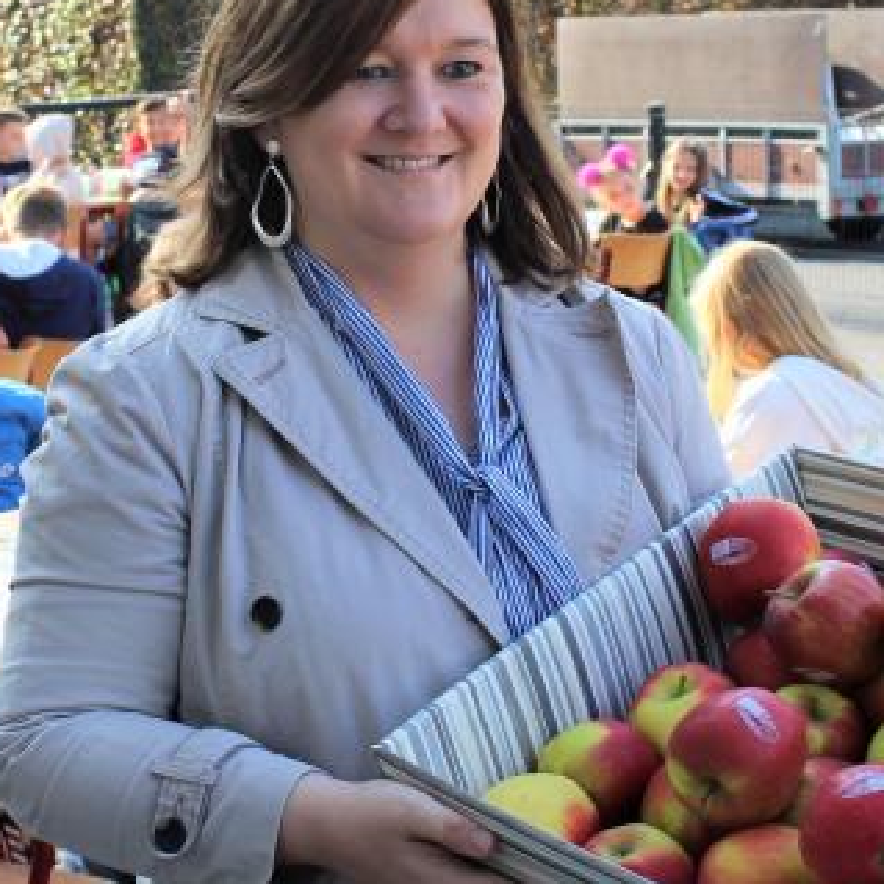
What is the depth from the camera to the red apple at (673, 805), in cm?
211.6
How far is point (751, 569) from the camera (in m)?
2.445
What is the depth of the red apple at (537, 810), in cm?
210.9
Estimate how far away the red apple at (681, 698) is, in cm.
226.6
